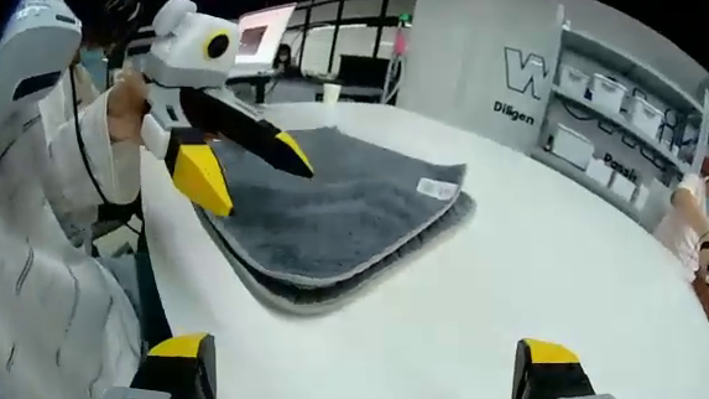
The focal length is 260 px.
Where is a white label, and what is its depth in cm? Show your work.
Location: (443, 191)
Edges: (417, 186), (455, 193)
Apparent size = sqrt((455 - 417)**2 + (193 - 186)**2) = 39 px
True size ~ 5.2 cm
Distance from the camera = focal length * true size / apparent size = 260 * 5.2 / 39 = 34.7 cm
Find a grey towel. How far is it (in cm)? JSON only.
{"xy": [306, 241], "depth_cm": 21.5}
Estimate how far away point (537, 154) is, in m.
1.798
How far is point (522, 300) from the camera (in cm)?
20.6
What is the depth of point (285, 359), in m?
0.137
